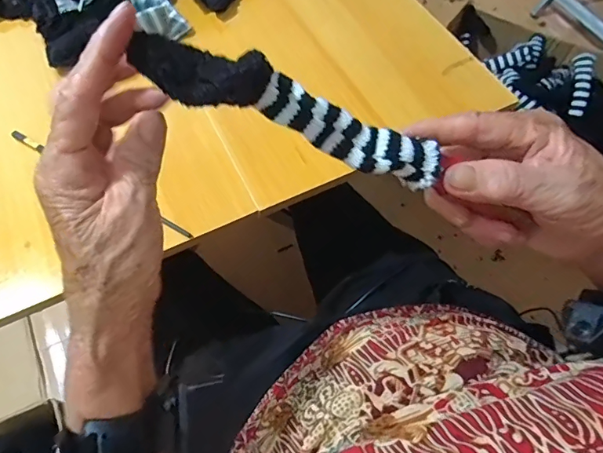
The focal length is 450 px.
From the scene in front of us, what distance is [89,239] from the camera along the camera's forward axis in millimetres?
203

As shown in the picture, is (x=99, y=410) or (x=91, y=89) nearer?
(x=91, y=89)

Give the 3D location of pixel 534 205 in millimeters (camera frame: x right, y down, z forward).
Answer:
(121, -11, 252)

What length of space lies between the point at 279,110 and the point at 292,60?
32.2 cm

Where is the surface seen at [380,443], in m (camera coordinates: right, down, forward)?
(0.041, 0.116, 0.248)

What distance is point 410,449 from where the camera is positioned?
0.24 m

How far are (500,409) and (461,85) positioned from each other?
14.15 inches

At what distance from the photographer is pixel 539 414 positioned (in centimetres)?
24.5

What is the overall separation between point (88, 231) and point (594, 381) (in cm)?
27.9

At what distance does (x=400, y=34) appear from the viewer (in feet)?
1.76

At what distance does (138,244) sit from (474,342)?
0.23 meters

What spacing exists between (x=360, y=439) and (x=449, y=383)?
0.07 metres

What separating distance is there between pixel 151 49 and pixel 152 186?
2.57 inches

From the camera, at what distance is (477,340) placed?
0.32 meters

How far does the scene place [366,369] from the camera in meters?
0.31

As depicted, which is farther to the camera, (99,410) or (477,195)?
(477,195)

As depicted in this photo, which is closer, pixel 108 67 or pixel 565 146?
pixel 108 67

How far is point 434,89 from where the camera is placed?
50.6cm

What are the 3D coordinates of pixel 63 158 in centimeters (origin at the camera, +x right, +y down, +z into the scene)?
(-11.1, -3.2, 19.9)

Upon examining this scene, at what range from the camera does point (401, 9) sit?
55.6 cm

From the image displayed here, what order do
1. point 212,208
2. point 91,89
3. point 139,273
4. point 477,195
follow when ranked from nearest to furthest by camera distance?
point 91,89, point 139,273, point 477,195, point 212,208

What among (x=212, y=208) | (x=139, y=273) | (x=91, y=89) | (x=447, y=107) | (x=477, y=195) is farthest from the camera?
(x=447, y=107)

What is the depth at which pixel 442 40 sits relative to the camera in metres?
0.54
